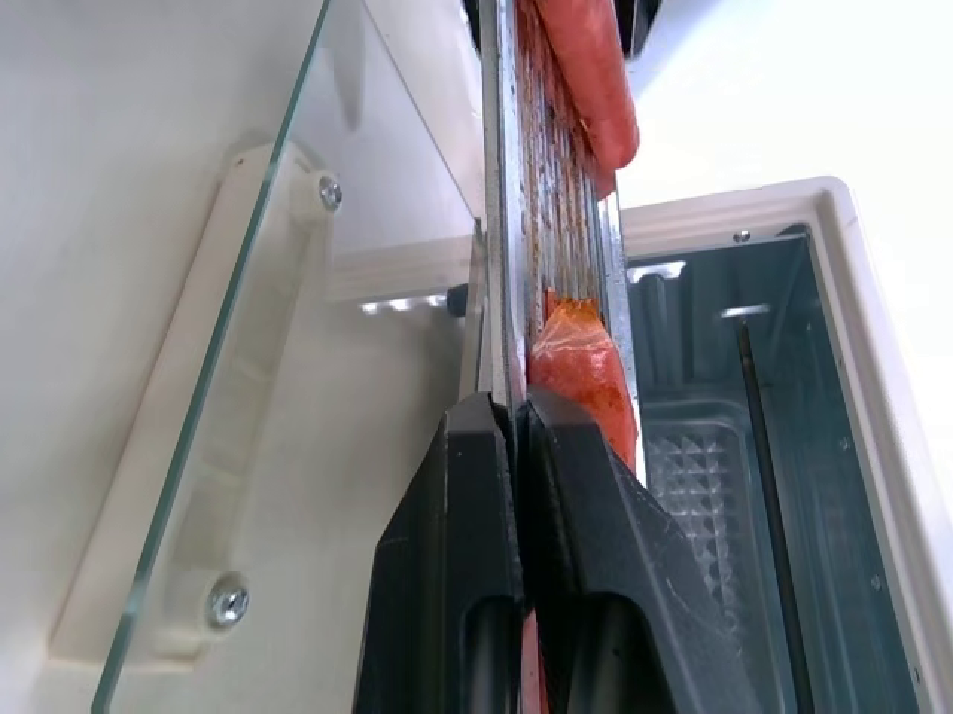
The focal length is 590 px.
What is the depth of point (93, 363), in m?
0.142
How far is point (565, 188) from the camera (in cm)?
15.1
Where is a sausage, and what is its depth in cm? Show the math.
Location: (581, 26)
Opposite edges: (569, 87), (624, 67)
Apparent size = sqrt((624 - 569)**2 + (87 - 67)**2) = 59 px
Actual size ~ 1.6 cm
Distance = focal length * actual size / apparent size = 590 * 1.6 / 59 = 16.0 cm
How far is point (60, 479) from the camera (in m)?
0.131
